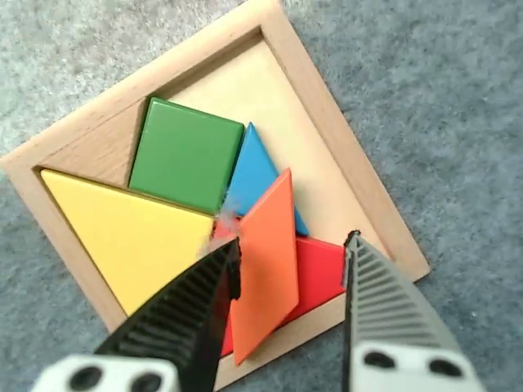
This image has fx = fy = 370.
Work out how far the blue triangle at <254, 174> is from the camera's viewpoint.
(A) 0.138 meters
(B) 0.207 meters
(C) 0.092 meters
A
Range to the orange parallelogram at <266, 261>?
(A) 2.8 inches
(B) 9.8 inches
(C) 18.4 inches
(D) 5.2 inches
D
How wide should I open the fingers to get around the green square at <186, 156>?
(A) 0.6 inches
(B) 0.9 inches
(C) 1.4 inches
C
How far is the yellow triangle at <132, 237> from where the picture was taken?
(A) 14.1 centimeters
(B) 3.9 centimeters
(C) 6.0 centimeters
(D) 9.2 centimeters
A
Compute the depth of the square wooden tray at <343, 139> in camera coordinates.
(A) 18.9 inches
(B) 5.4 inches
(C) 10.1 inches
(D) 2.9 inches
B
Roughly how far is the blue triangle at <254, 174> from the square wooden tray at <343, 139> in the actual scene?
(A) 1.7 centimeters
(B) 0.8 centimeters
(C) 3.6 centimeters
C
